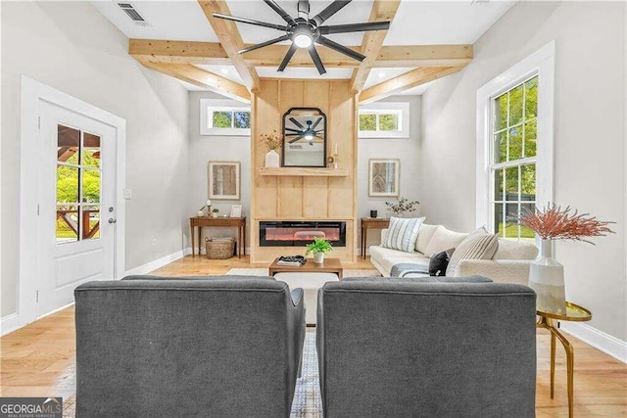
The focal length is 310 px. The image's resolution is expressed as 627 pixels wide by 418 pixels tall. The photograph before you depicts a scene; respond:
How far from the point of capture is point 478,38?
396 centimetres

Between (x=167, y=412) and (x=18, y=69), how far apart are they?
9.84ft

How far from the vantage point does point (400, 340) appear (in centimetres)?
114

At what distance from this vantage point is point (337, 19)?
3555 millimetres

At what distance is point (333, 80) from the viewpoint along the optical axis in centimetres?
527

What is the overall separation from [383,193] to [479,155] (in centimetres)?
237

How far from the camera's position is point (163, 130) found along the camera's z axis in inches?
197

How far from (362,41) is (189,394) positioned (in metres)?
4.04

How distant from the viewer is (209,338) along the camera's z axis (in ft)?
3.79

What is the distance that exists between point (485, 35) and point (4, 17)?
4.83m

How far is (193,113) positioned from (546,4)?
18.4 ft

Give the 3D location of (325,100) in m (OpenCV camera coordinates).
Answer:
(0.21, -1.88, 5.29)

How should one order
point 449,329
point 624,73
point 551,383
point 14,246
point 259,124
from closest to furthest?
point 449,329
point 551,383
point 624,73
point 14,246
point 259,124

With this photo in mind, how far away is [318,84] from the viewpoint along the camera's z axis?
528cm

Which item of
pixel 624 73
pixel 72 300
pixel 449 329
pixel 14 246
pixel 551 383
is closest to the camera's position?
pixel 449 329

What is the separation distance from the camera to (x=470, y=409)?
1.16m

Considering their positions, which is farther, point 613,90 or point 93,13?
point 93,13

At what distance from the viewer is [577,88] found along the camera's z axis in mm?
2482

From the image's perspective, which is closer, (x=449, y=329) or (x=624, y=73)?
(x=449, y=329)

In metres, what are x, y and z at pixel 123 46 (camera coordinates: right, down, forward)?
(-2.43, -2.09, 3.92)

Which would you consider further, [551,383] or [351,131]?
[351,131]

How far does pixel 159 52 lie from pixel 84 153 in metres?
1.69

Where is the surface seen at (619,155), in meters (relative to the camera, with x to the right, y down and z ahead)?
(2.13, -0.38, 2.13)
